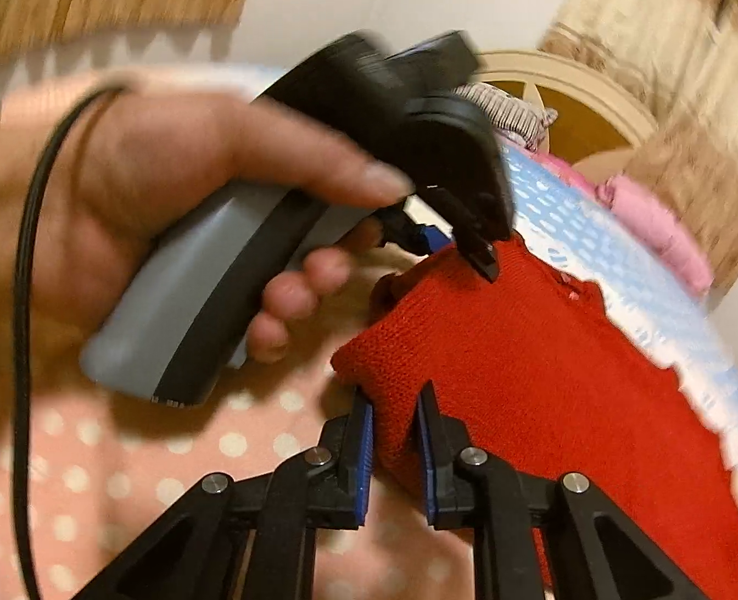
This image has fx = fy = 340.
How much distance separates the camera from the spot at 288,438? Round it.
approx. 12 centimetres
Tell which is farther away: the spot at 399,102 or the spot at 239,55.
the spot at 239,55
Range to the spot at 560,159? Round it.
approx. 137 centimetres
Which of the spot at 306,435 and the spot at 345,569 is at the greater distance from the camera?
the spot at 306,435
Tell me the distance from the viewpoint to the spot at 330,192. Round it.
approx. 10 centimetres
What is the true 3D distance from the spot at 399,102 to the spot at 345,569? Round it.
approx. 15 centimetres
